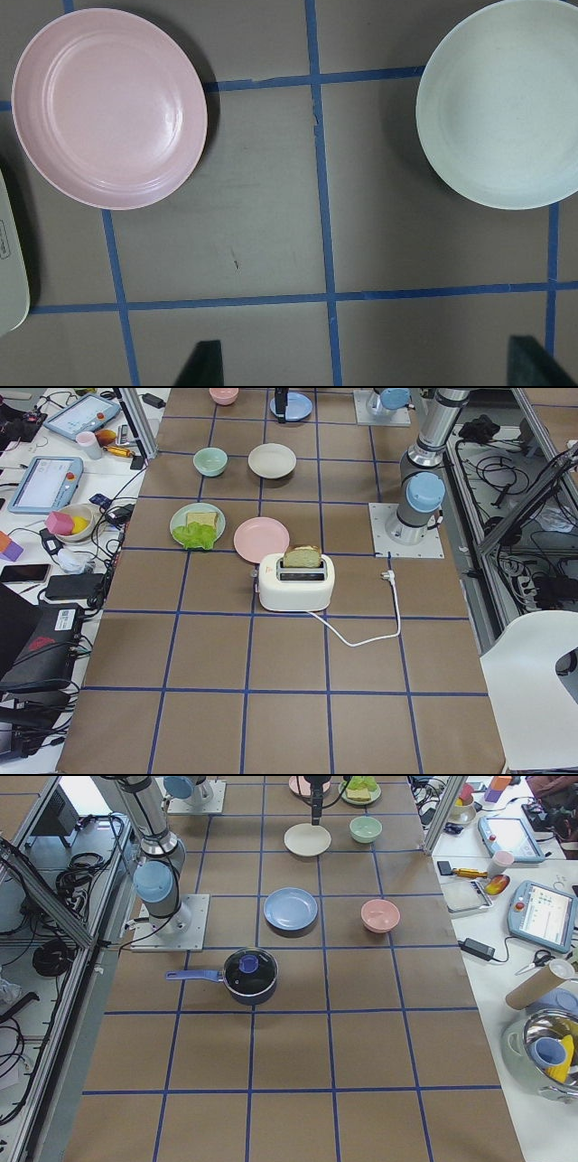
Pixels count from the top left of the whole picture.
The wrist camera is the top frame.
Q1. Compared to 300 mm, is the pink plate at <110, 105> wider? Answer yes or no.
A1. no

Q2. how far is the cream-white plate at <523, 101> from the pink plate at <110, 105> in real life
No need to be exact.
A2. About 415 mm apart.

